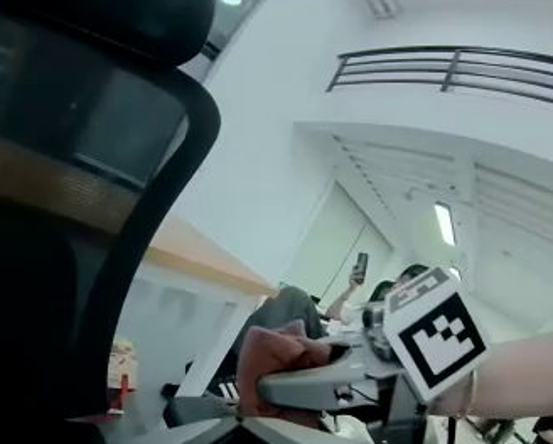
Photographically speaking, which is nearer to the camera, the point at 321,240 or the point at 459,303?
the point at 459,303

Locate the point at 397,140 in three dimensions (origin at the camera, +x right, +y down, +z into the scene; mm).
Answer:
(1208, -851, 2592)

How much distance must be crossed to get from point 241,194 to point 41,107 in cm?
277.4

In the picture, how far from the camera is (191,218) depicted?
8.822 feet

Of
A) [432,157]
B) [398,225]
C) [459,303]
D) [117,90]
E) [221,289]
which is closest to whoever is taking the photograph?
[459,303]

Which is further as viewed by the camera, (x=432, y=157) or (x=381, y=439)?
(x=432, y=157)

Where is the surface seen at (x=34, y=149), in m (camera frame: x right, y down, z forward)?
(-0.253, -0.098, 0.214)

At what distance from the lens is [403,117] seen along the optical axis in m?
2.300

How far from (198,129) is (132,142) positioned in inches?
3.65

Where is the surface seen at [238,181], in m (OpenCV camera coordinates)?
(-0.416, -0.461, 2.924)

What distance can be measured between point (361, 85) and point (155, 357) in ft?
11.222

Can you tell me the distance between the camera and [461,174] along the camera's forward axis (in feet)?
8.402

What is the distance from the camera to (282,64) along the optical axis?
2.917 m

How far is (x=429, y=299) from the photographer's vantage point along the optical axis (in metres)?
0.159

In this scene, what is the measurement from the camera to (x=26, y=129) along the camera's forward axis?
0.207 metres

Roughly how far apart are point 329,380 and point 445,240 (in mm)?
4283

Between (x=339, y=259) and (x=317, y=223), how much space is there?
996 mm

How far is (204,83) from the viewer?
8.412ft

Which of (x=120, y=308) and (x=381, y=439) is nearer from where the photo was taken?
(x=381, y=439)

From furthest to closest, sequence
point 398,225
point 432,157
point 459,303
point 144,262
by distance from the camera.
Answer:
point 398,225, point 432,157, point 144,262, point 459,303

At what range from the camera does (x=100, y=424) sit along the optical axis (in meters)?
0.561

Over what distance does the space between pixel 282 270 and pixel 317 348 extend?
3515 mm

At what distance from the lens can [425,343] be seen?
0.150 meters
